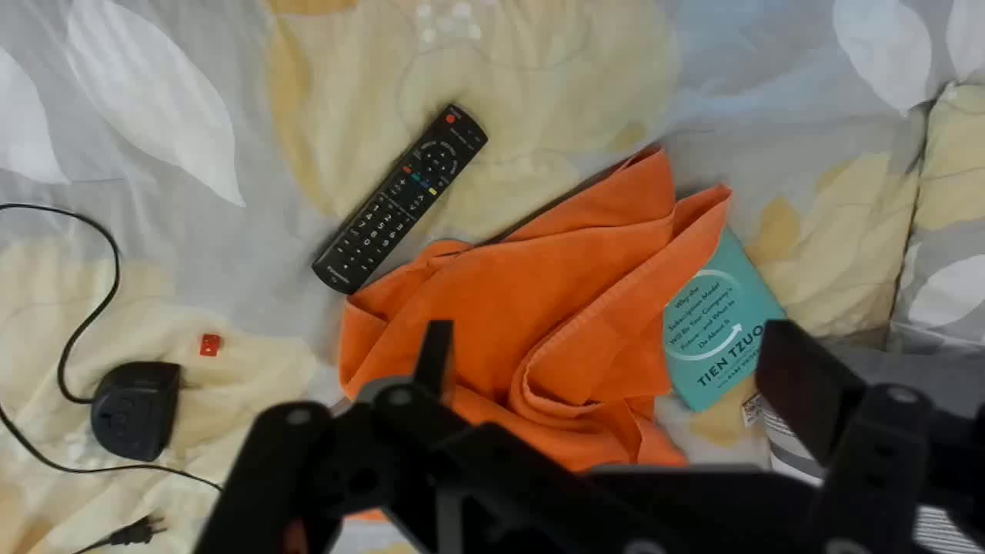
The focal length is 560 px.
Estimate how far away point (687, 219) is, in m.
0.580
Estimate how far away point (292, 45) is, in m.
0.494
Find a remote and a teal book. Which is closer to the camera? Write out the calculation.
Remote: at (400, 201), depth ≈ 52.9 cm
Teal book: at (716, 339), depth ≈ 65.2 cm
Comparison: 52.9 < 65.2
Closer: remote
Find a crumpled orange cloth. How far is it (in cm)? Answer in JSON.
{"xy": [500, 307], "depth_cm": 56.5}
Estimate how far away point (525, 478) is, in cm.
8.5
